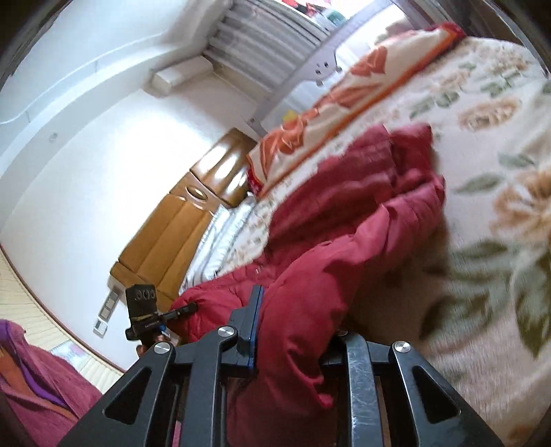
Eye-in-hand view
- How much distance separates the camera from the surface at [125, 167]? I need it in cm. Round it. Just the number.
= 127
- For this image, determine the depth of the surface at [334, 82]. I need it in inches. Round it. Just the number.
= 49
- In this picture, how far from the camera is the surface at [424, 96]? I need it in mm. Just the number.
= 414
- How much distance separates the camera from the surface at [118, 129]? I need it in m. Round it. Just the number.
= 1.30
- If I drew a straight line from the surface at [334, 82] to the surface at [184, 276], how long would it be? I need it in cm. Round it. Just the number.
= 172
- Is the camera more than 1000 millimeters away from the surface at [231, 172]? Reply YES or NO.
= YES
